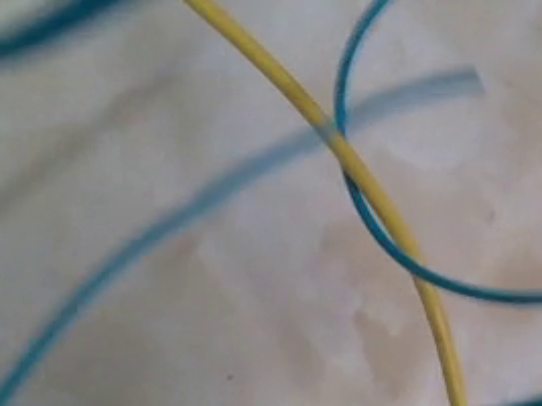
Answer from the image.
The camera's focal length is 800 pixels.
Prompt: ok so the spot at (41, 206) and the spot at (486, 68), which one is further away from the camera in this shot
Response: I think the spot at (486, 68).

Prompt: camera to the spot at (224, 354) distance pls
Use centimeters.
Response: Somewhere near 15.1 centimeters.

Prompt: From this vantage point, how far off is the spot at (134, 287), in centimeters?
Response: About 14.8 centimeters.

Prompt: What distance is the spot at (72, 155) from the camera at, in centimeters?
Response: 14.9 centimeters, roughly.

Prompt: Estimate depth: the spot at (317, 281). Use centimeters.
Response: Estimated at 16.3 centimeters.

Prompt: Check: the spot at (108, 400) nearer than 6 centimeters to camera?
Response: no

